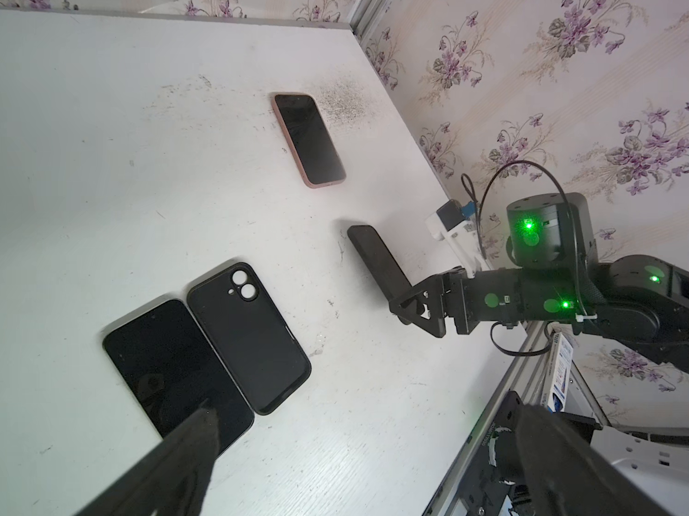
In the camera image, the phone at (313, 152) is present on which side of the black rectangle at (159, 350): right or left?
right
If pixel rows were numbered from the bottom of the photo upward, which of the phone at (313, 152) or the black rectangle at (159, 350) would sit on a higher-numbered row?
the phone
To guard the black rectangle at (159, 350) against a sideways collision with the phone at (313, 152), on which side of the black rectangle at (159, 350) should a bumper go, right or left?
right
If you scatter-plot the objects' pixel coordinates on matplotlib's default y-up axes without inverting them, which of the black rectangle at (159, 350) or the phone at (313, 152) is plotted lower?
the phone
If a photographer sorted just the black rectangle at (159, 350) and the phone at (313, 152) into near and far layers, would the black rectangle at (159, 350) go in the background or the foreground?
the foreground
